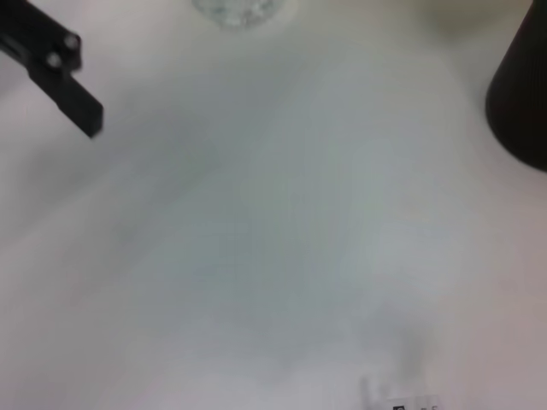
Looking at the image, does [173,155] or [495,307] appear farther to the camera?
[173,155]

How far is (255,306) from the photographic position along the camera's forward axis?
266 millimetres

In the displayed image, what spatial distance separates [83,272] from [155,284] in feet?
0.134

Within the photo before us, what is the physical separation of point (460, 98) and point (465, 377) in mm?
150

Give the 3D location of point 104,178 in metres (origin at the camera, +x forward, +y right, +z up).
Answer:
(0.299, -0.100, 0.016)

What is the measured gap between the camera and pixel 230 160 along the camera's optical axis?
29.5 cm

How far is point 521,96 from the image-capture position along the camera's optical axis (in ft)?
0.806

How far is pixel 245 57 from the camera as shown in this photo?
317 millimetres

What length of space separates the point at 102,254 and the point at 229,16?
0.165m

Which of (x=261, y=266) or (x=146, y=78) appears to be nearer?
(x=261, y=266)

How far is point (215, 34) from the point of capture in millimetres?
325

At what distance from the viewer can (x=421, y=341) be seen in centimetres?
25.2

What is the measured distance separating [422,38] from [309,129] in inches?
3.47

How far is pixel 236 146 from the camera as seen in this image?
297 mm

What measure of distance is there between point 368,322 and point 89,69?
8.94 inches

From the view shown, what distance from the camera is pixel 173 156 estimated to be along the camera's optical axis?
0.982ft

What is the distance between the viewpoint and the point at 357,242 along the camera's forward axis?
27.1 cm

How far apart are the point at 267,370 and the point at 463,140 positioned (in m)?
0.161

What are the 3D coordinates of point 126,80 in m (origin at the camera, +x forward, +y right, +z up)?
(0.320, -0.094, 0.077)

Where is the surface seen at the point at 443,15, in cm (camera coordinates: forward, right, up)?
(31.2, 9.8, 11.4)
